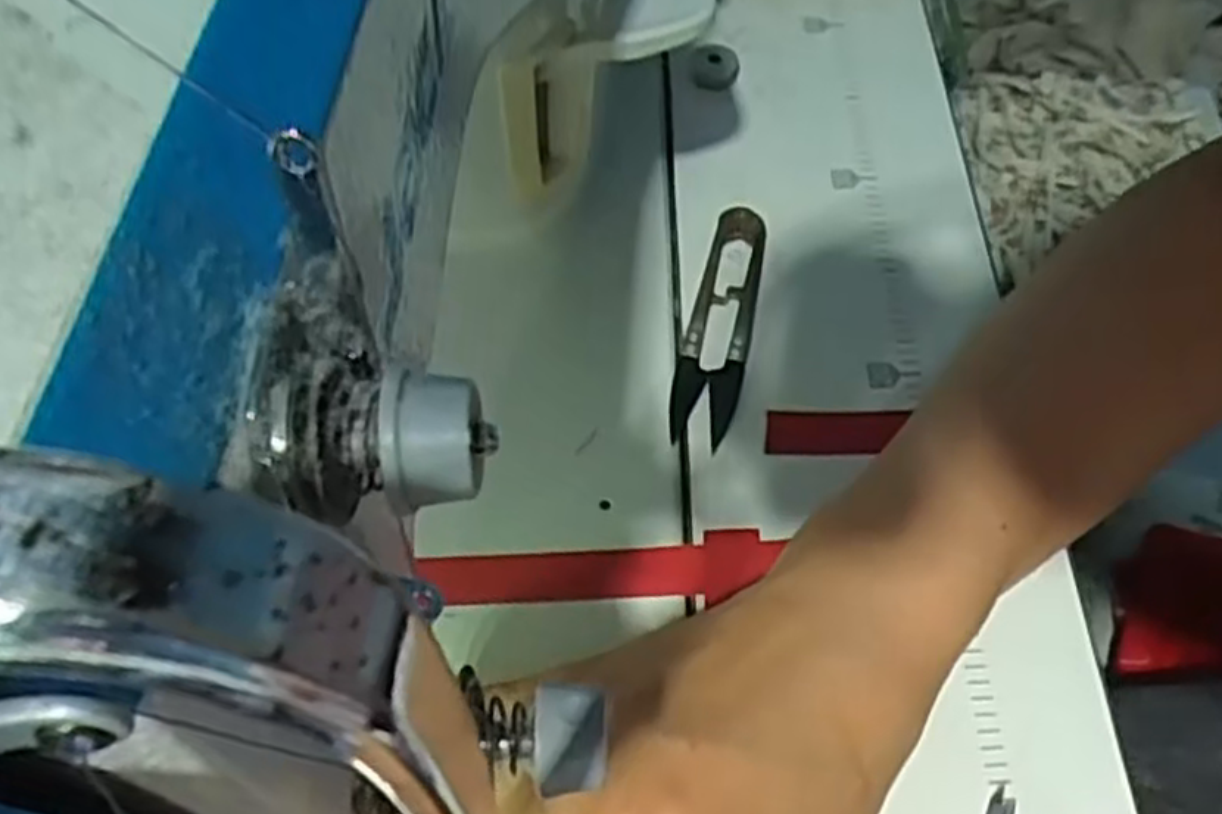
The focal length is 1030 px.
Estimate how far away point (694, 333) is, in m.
0.357
